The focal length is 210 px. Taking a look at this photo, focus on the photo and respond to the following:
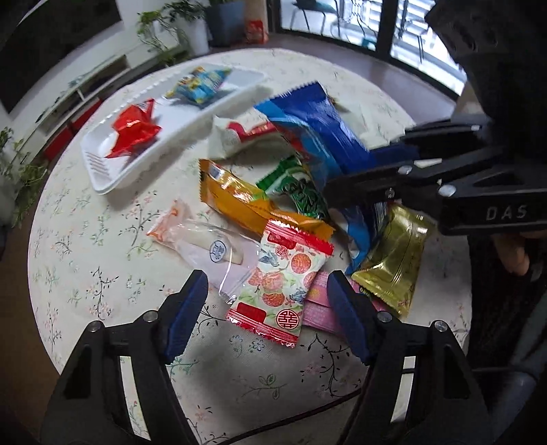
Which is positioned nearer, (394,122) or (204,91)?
(394,122)

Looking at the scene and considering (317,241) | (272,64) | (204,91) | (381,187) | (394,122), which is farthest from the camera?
(272,64)

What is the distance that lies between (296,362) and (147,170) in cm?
24.3

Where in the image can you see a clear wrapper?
[204,243]

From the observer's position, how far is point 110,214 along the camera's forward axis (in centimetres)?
19.5

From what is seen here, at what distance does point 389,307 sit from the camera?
112 mm

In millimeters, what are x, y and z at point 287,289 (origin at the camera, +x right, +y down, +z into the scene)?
(11, 38, 111)

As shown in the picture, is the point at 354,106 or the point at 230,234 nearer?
the point at 230,234

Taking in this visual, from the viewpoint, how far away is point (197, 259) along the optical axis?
0.147m

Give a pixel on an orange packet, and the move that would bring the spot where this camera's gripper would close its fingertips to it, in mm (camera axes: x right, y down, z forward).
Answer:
(246, 202), offset (-13, -47, 11)

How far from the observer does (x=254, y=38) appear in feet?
5.336

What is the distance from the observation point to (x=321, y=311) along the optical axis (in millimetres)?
110

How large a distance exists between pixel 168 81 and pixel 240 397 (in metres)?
0.487

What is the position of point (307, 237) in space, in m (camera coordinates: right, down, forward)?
(0.023, 0.010, 0.121)

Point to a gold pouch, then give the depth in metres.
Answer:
(396,253), 0.128 metres

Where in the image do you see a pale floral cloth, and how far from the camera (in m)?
[102, 274], 0.161 m

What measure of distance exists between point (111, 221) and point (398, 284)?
0.276m

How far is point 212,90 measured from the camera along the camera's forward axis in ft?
0.952

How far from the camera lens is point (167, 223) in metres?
0.168

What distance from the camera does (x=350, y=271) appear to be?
0.132 m

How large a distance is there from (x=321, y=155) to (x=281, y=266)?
0.073 meters
